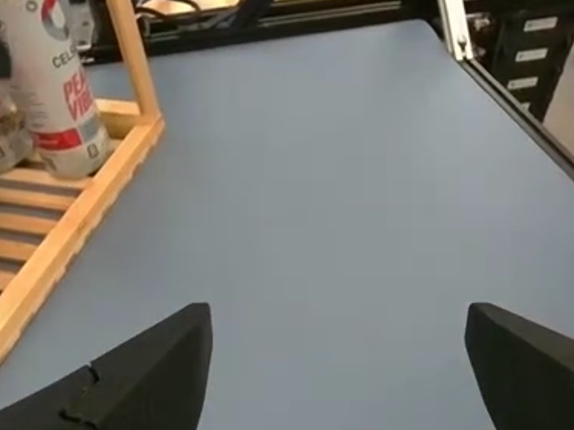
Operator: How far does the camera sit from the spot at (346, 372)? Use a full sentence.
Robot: The image puts the spot at (346, 372) at a depth of 11.0 inches.
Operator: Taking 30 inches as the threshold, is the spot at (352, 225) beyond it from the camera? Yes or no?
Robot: No.
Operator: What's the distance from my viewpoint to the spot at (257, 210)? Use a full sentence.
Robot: From the viewpoint of this photo, the spot at (257, 210) is 15.0 inches away.
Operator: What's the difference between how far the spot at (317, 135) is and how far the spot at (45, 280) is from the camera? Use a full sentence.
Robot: With the spot at (45, 280) set to zero depth, the spot at (317, 135) sits at 5.0 inches.
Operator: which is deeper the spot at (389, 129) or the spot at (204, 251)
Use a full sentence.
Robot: Depth comparison of the spot at (389, 129) and the spot at (204, 251): the farther is the spot at (389, 129).
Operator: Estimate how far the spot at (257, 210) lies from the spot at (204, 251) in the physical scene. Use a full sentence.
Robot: The spot at (257, 210) lies at a distance from the spot at (204, 251) of about 2.2 inches.
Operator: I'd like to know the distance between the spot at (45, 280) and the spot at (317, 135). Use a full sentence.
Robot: As the crow flies, the spot at (45, 280) to the spot at (317, 135) is 9.9 inches.
